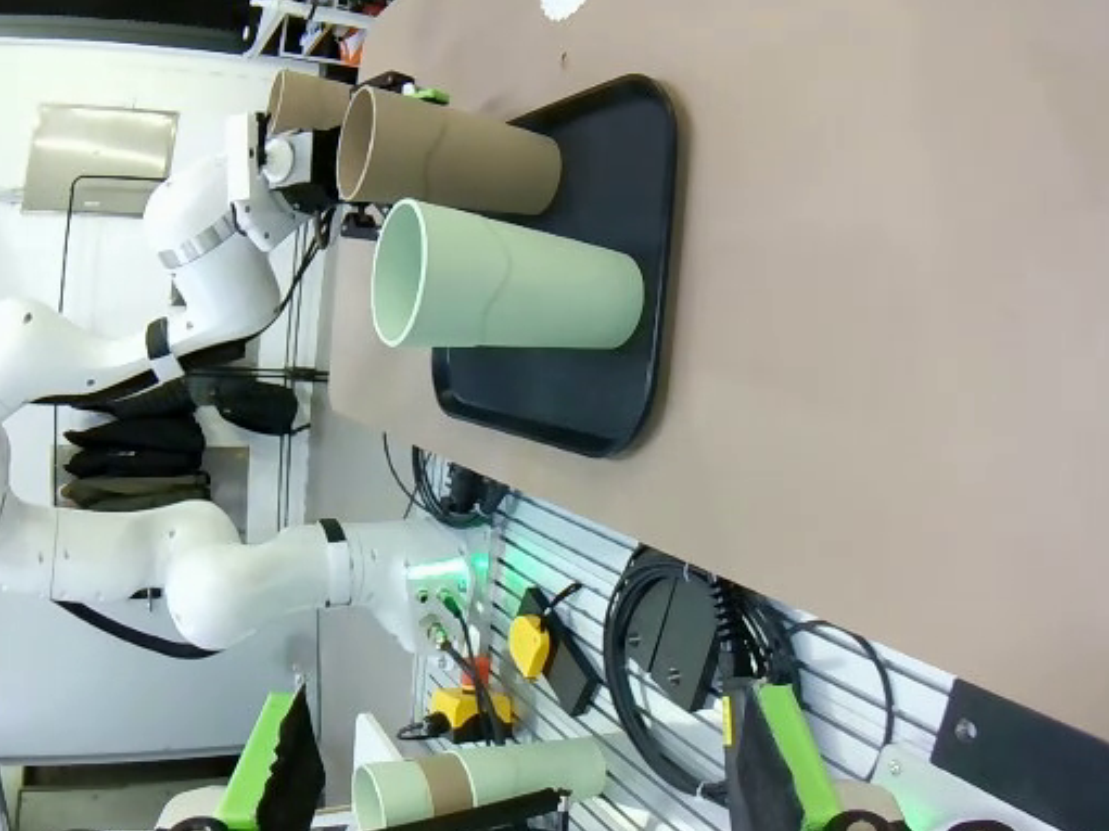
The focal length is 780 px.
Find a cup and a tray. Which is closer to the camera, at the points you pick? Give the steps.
Cup: at (459, 278), depth ≈ 42.0 cm
Tray: at (580, 402), depth ≈ 56.3 cm
Depths: 42.0 < 56.3
Answer: cup
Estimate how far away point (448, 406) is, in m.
0.728
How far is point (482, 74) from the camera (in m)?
0.696
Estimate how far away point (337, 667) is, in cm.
418.1
